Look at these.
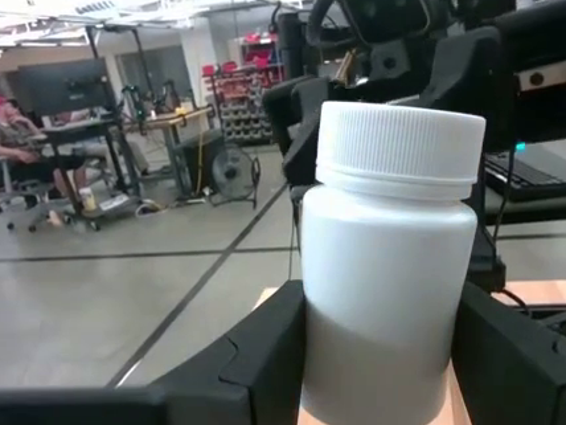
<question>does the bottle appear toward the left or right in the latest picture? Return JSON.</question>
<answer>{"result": "right"}</answer>
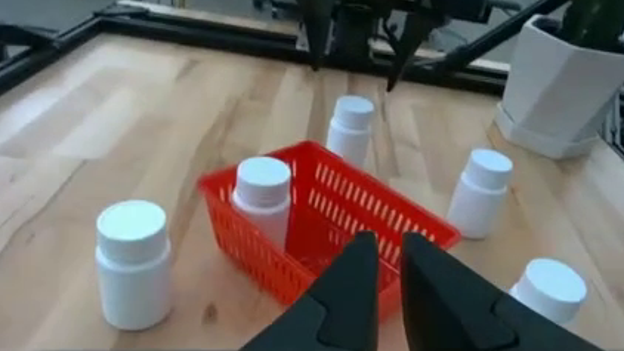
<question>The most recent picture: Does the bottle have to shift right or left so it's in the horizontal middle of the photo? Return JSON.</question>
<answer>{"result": "right"}</answer>
